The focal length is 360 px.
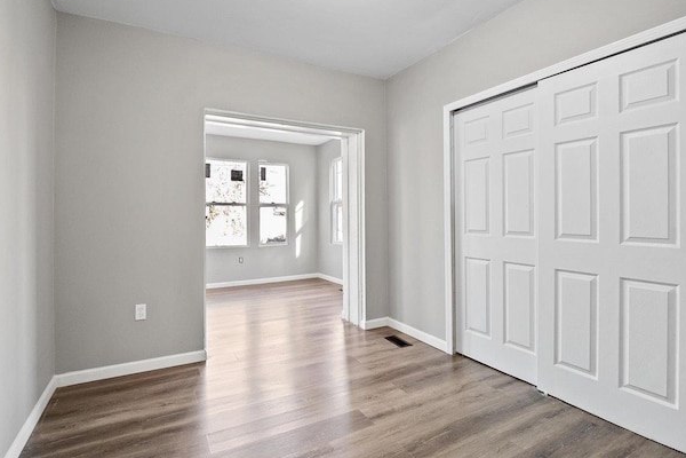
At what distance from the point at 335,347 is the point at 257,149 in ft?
14.6

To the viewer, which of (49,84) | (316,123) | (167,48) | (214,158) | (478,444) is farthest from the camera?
(214,158)

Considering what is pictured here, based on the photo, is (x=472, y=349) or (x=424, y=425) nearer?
(x=424, y=425)

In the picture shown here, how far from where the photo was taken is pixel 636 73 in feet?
6.31

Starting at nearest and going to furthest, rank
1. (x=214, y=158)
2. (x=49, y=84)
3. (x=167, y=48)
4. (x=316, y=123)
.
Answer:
(x=49, y=84) < (x=167, y=48) < (x=316, y=123) < (x=214, y=158)

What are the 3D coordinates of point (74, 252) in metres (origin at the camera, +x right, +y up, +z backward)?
(-1.93, -0.17, -2.51)

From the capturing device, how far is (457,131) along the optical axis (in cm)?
305

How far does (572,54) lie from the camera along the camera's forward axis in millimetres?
2220

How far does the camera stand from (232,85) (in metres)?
3.06

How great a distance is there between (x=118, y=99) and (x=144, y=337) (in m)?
1.84

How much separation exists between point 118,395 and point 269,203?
4683mm

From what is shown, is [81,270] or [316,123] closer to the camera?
[81,270]

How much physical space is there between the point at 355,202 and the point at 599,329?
2380 millimetres

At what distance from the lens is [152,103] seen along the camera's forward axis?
9.03 feet

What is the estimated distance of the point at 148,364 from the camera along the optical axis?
9.02 ft

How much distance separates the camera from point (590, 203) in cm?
213

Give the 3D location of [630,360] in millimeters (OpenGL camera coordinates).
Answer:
(1561, -711, -1978)

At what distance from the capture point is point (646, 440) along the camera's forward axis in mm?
1902

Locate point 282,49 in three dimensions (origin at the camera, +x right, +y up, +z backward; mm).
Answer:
(-536, 1592, -3139)

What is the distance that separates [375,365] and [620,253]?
1801mm

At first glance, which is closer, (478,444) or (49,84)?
(478,444)

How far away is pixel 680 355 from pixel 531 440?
836 millimetres

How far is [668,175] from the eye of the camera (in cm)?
182
